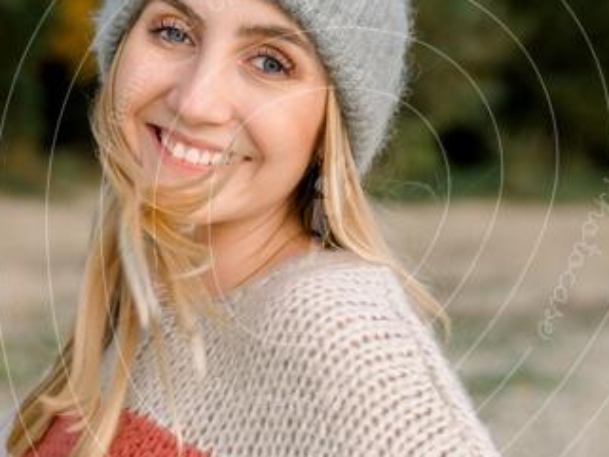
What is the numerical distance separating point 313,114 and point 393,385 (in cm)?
40

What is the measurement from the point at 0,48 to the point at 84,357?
15823 millimetres

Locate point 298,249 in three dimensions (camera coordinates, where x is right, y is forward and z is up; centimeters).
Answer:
(-1, 170, -2)

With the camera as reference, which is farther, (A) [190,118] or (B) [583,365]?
(B) [583,365]

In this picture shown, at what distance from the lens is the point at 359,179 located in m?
1.77

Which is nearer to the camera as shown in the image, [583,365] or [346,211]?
[346,211]

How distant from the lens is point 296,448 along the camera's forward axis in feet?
4.91

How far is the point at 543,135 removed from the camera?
23918 millimetres

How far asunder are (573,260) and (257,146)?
43.3 ft

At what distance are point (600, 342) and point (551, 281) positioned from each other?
2792mm

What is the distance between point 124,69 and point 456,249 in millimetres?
13577

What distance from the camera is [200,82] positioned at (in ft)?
5.50

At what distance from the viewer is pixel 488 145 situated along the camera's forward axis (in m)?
21.9

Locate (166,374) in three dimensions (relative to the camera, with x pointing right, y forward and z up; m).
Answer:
(-0.15, 1.67, -0.16)

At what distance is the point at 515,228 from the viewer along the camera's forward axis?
690 inches

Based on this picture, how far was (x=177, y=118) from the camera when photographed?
5.61ft

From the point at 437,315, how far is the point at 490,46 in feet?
63.2

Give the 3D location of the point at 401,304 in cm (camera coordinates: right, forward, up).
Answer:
(10, 154, -8)

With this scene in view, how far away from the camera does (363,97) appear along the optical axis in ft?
5.80

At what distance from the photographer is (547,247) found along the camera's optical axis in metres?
16.1
